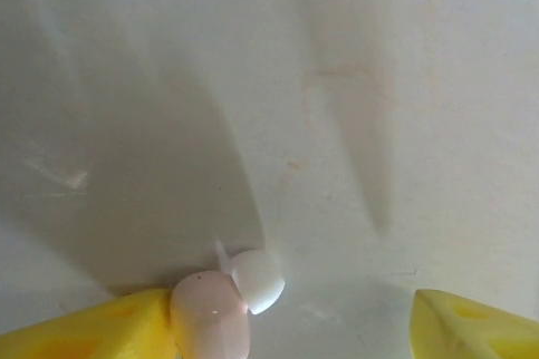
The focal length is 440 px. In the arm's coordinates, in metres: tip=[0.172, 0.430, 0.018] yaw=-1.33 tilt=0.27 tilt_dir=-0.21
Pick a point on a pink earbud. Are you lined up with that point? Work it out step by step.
Pink earbud: pixel (212, 324)
Where the gripper would land: (295, 305)
Offset right in the picture ≈ -0.018 m
Offset up in the picture ≈ 0.002 m
Picture right, in the arm's axes = (cos(yaw), sin(yaw)) = (cos(-1.33), sin(-1.33)) = (0.238, -0.971)
Picture up, in the arm's axes = (-sin(yaw), cos(yaw)) = (0.971, 0.238)
Move = offset right × picture right + offset up × picture up = -0.018 × (0.238, -0.971) + 0.002 × (0.971, 0.238) = (-0.002, 0.018) m
Target = tip + move = (0.172, 0.430) + (-0.002, 0.018) = (0.170, 0.448) m
Length of the move = √((-0.002)² + 0.018²) = 0.018 m
Lined up (within 0.02 m)? 0.018 < 0.02, so yes
